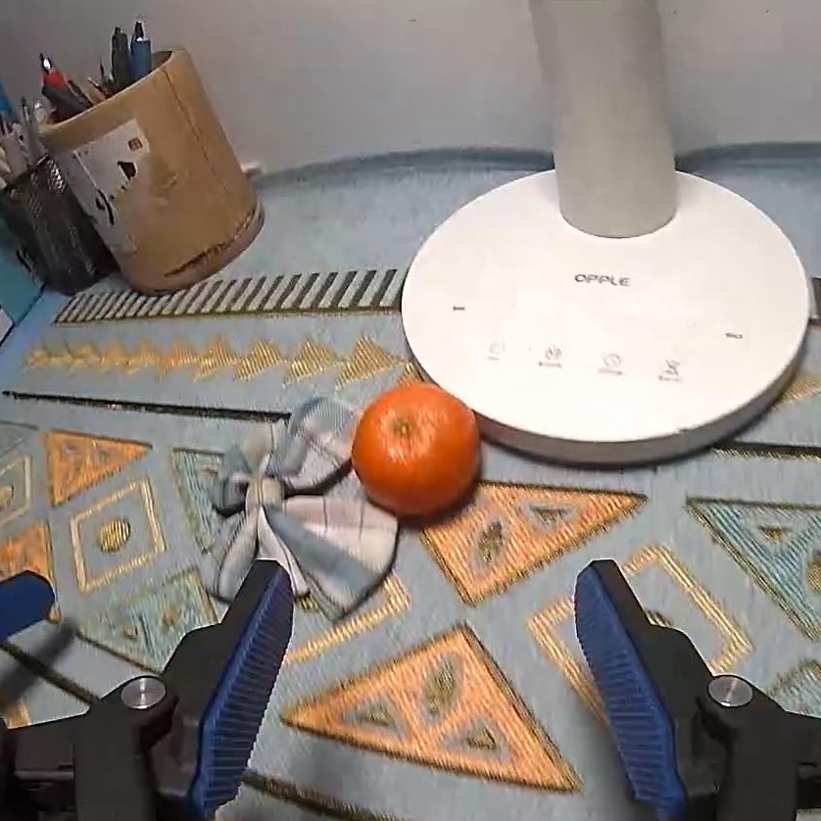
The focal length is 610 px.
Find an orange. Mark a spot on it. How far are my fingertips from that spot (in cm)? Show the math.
Where the fingertips would meet: pixel (433, 584), depth ≈ 12.9 cm
Orange: pixel (418, 442), depth ≈ 17.4 cm
Forward = object depth - fingertip depth = 17.4 - 12.9 = 4.5 cm
Right of the fingertips ≈ -0.4 cm
Down from the fingertips ≈ -2.9 cm
Distance = √(forward² + right² + down²) = √(4.5² + (-0.4)² + (-2.9)²) = 5.4 cm
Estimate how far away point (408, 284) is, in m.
0.237
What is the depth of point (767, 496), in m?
0.162
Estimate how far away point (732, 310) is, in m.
0.187
